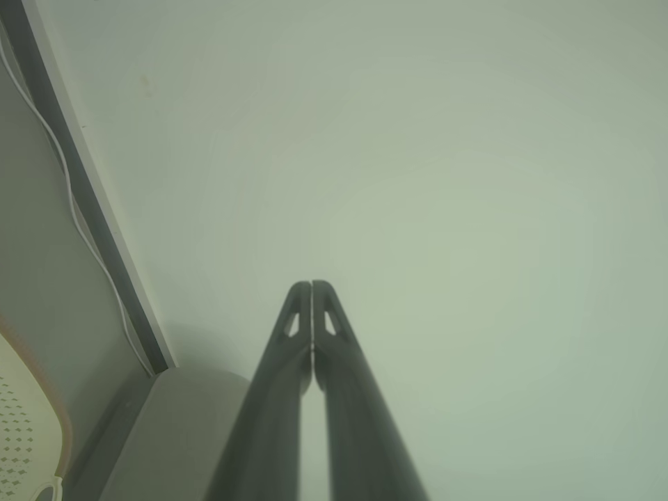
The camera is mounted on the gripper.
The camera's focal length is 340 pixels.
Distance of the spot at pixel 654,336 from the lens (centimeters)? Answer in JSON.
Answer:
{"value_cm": 80.6}
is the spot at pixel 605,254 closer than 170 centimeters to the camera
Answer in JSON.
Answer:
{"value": true}
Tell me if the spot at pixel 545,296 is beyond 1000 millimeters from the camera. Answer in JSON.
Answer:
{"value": false}
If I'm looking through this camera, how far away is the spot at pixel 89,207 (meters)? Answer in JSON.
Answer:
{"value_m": 0.657}
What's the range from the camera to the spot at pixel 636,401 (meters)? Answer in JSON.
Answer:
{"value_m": 0.917}
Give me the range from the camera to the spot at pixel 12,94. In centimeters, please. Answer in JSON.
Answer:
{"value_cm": 51.6}
